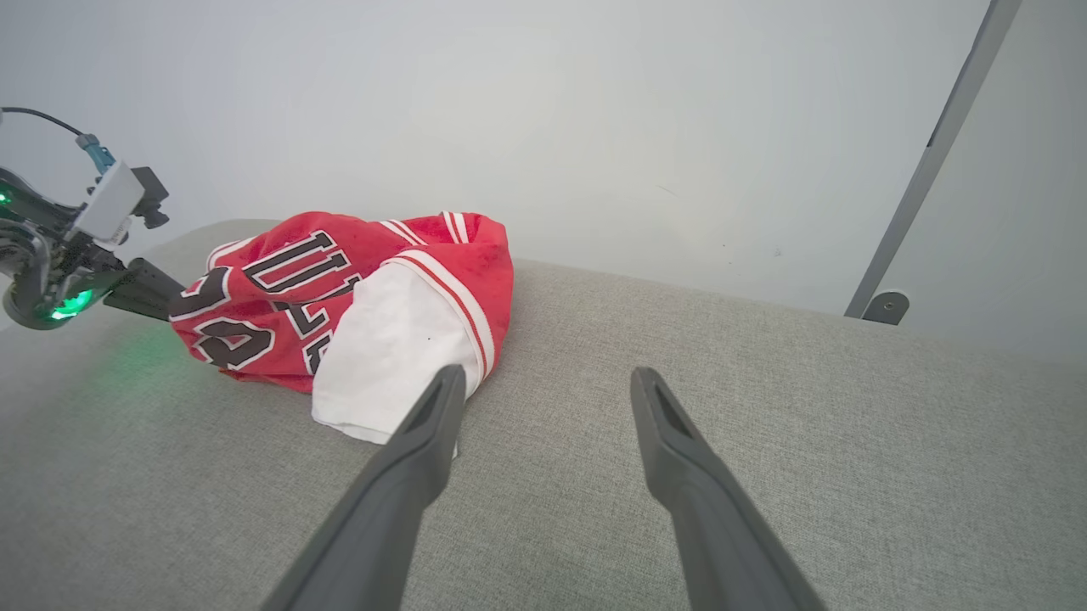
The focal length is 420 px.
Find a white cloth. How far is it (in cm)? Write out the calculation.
Position in the image: (402, 336)
Edge pixels: (368, 441), (435, 291)
Size in pixels = sqrt((435 - 368)**2 + (441 - 291)**2) = 164 px
True size ~ 10.0 cm
Depth = focal length * true size / size in pixels = 420 * 10.0 / 164 = 25.6 cm
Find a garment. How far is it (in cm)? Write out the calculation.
Position in the image: (394, 283)
Edge pixels: (173, 327), (507, 327)
Size in pixels = 507 - 173 = 334 px
True size ~ 20.8 cm
Depth = focal length * true size / size in pixels = 420 * 20.8 / 334 = 26.2 cm
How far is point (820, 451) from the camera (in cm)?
24.3
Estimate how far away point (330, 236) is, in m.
0.28
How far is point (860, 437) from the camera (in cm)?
25.0
